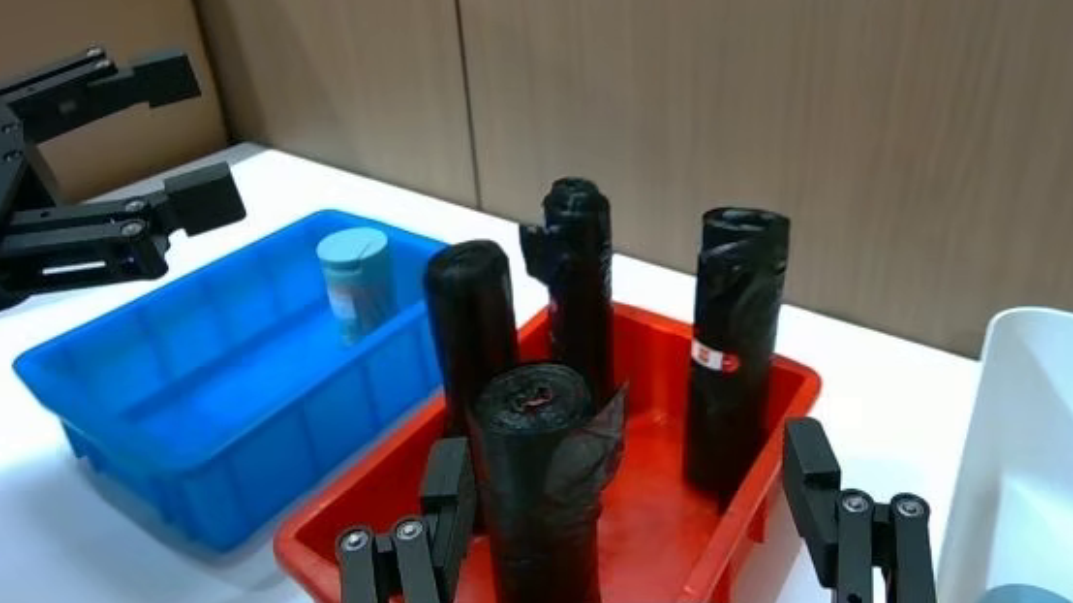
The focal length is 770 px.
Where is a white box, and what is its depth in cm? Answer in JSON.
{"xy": [1058, 415], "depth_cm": 41.1}
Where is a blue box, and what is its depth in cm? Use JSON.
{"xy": [165, 408], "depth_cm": 50.8}
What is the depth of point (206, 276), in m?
0.531
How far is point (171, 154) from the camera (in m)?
0.880
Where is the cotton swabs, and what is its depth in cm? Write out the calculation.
Location: (353, 284)
Edge pixels: (328, 290), (392, 273)
Apparent span = √((392 − 328)² + (290 − 273)²) = 66 px
Real span ≈ 4.4 cm
Distance from the camera = focal length × real span ÷ apparent span = 770 × 4.4 ÷ 66 = 51.3 cm
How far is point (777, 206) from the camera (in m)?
0.585
